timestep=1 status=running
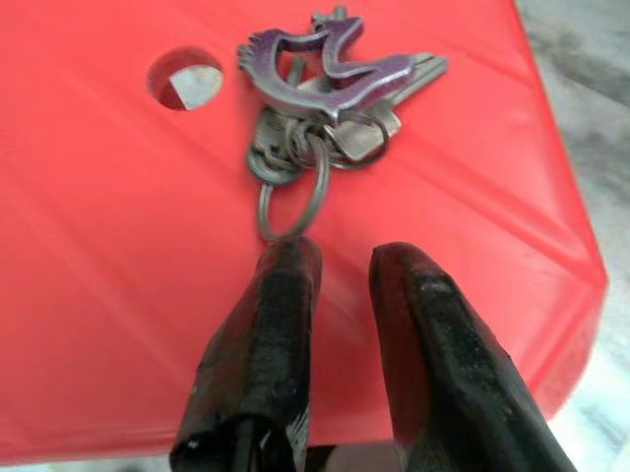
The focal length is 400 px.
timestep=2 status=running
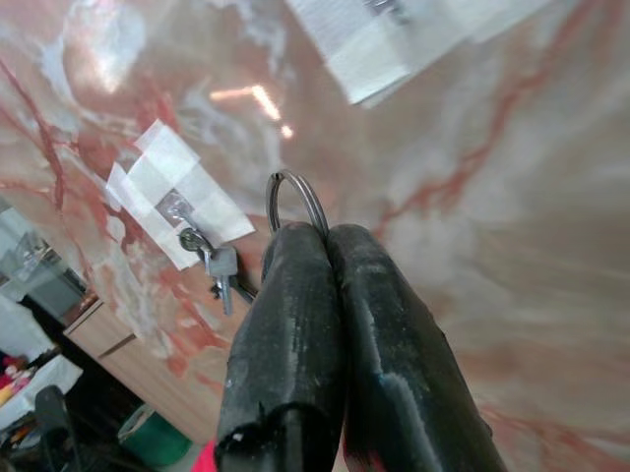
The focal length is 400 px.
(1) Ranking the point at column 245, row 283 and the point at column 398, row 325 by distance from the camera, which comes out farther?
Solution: point at column 245, row 283
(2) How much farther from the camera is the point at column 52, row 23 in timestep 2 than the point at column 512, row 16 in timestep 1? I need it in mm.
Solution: 141
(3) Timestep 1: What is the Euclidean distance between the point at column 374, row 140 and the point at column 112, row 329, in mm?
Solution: 95
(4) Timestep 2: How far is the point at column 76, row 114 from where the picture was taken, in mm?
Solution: 316
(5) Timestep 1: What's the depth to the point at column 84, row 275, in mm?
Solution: 121
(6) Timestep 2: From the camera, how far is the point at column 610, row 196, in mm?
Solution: 183
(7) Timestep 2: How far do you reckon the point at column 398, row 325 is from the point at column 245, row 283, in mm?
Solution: 270
